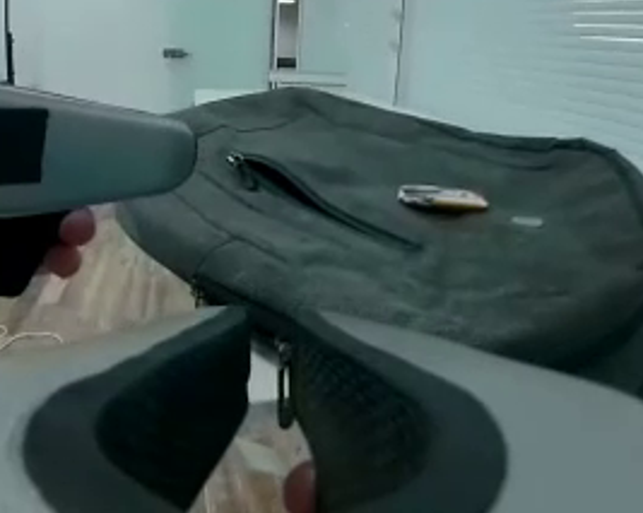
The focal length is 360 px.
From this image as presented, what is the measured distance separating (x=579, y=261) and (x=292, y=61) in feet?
9.353

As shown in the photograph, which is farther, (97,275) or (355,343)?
(97,275)

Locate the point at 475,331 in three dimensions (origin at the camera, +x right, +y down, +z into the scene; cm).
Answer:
(6.0, 3.1, 14.8)

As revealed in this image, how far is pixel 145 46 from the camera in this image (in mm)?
2323

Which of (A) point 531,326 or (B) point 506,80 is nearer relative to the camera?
(A) point 531,326

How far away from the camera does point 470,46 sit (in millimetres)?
739

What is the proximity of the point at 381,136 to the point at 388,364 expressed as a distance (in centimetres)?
35.1

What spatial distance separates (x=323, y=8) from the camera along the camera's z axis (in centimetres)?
148.6

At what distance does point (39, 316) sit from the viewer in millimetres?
1221

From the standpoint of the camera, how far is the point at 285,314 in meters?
0.179

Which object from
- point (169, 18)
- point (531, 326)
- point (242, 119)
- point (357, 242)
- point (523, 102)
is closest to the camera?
point (531, 326)

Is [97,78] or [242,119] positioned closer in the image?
[242,119]

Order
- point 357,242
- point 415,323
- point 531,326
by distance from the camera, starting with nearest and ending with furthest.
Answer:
point 531,326, point 415,323, point 357,242

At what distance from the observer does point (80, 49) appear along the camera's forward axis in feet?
7.104

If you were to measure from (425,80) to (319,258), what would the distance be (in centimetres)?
90.8

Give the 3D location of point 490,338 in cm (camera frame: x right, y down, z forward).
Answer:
(6.3, 3.3, 13.9)

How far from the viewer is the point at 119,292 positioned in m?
1.444

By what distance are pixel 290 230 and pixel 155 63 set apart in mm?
2932

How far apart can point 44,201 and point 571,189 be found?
0.339 meters

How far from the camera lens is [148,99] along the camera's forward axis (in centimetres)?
256.1

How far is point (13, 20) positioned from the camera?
1847 mm

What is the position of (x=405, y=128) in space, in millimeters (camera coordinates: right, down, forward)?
(100, -142, 400)

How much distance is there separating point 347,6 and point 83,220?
1.514 metres
